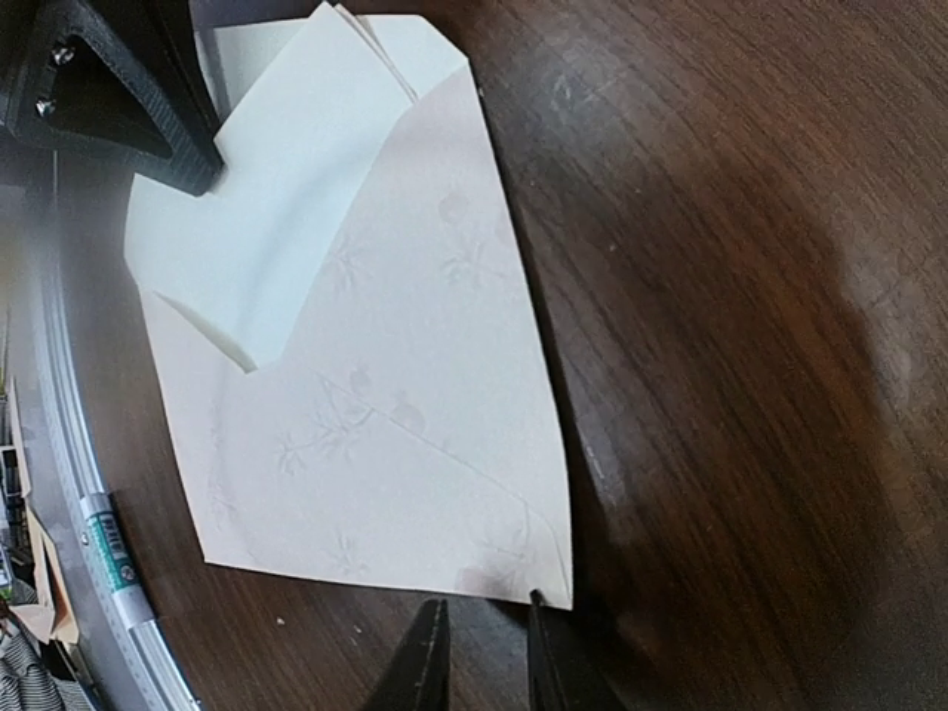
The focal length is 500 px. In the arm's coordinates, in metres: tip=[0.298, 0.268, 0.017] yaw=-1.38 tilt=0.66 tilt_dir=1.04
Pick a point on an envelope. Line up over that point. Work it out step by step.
Envelope: at (387, 455)
Going straight down, the gripper lands at: (506, 607)
Gap right in the image ≈ -0.030 m
Gap up in the image ≈ 0.032 m
Image right, in the arm's axes = (cos(yaw), sin(yaw)) = (cos(-1.38), sin(-1.38)) = (0.190, -0.982)
Image up, in the arm's axes = (-sin(yaw), cos(yaw)) = (0.982, 0.190)
Move = gap right * image right + gap up * image up = -0.030 * (0.190, -0.982) + 0.032 * (0.982, 0.190) = (0.026, 0.036) m
New position = tip + move = (0.298, 0.268) + (0.026, 0.036) = (0.324, 0.304) m
Length of the move = sqrt(0.026^2 + 0.036^2) = 0.044 m
Lined up to begin with (within 0.02 m)? 0.044 >= 0.02, so no
